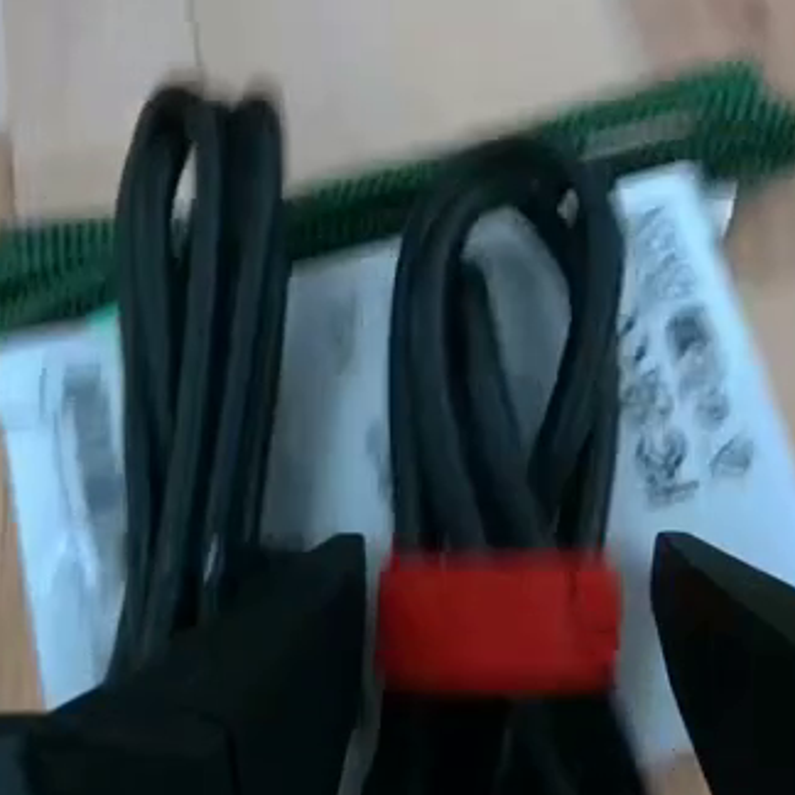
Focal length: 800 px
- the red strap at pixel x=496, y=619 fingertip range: 0.7 in
